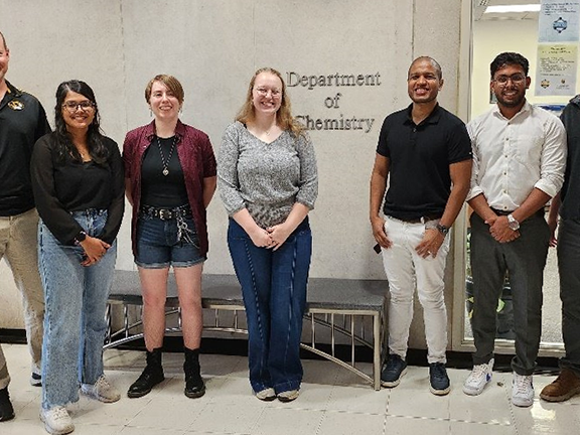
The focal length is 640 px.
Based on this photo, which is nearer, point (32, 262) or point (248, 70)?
point (32, 262)

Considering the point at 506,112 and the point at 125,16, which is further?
the point at 125,16

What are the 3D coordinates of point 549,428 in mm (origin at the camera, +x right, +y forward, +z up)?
(1189, 2901, -967)

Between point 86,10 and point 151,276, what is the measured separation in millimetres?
1752

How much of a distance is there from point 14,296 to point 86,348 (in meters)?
1.30

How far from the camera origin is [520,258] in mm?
3059

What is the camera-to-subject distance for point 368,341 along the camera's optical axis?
12.3ft

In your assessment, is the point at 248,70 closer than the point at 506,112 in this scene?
No

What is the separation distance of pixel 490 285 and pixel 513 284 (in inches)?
4.2

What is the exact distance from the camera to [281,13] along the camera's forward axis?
3657 millimetres

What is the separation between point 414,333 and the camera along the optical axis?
375 cm

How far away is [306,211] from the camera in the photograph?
10.3 ft

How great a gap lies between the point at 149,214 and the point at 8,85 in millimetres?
894

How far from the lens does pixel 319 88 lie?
367cm

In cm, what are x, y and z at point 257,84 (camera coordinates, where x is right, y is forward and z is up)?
(-16, 305, 64)

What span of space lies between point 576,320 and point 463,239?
77 centimetres

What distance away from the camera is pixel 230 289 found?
360 centimetres

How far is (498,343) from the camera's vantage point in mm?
3673

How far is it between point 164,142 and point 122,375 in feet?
4.60

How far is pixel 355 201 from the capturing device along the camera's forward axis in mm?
3715

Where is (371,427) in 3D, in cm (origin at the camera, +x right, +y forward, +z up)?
(38, 296, -98)
